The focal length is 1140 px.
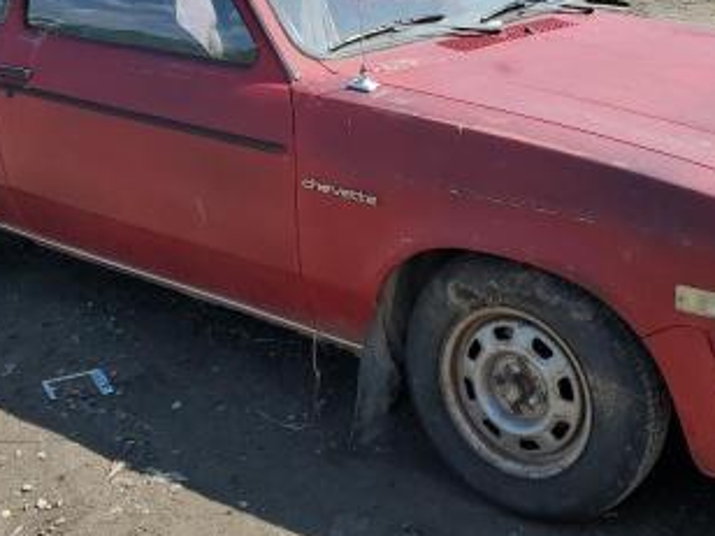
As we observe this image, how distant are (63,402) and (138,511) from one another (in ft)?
2.38

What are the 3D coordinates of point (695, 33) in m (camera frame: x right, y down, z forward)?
(1.20, -0.83, 3.99)

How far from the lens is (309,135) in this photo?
3178mm

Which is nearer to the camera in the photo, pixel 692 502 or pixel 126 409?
pixel 692 502

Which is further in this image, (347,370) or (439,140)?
(347,370)

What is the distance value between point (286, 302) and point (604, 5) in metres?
1.96

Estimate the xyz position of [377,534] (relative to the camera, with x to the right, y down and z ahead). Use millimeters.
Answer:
(54, 711, 3137)

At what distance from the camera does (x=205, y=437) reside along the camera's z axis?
3.63 m

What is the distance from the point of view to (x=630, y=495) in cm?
312

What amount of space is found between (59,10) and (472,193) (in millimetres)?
1835

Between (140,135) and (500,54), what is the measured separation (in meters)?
1.16

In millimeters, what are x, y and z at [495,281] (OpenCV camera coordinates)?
(355, 34, 2951)

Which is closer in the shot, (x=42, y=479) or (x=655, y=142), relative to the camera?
(x=655, y=142)

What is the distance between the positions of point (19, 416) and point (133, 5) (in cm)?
139

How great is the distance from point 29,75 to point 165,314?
107 centimetres

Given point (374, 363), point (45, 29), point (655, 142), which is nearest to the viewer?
point (655, 142)

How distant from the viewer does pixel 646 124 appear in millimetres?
2913

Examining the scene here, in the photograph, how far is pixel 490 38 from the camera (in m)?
3.63

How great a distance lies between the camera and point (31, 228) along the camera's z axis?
4257mm

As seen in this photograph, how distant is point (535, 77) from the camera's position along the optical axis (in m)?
3.24

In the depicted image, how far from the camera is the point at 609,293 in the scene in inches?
107

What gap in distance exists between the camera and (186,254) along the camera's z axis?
366cm

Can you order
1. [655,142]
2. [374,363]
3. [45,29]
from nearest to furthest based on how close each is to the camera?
[655,142] → [374,363] → [45,29]
